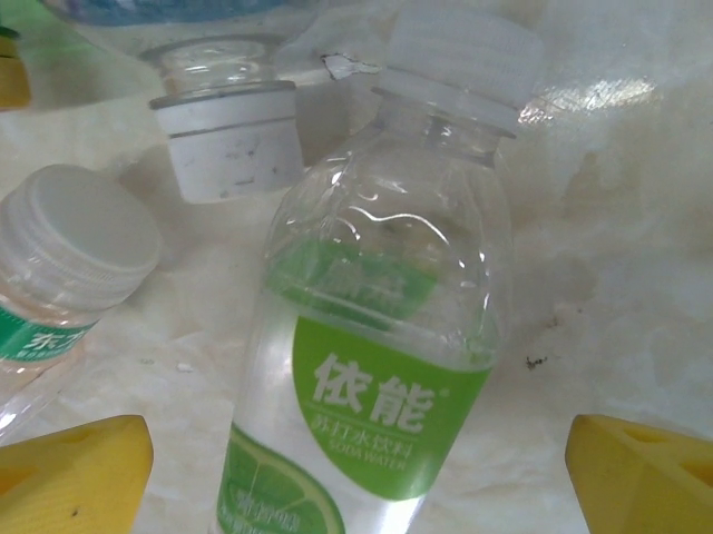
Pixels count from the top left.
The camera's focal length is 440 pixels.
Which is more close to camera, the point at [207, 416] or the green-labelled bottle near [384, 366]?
the green-labelled bottle near [384, 366]

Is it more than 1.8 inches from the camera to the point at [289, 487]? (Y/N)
Y

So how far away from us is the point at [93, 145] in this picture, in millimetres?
about 145 millimetres

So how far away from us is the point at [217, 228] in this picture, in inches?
about 5.8 inches

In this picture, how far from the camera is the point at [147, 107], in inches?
about 5.4 inches

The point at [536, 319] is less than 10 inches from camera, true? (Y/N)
Y

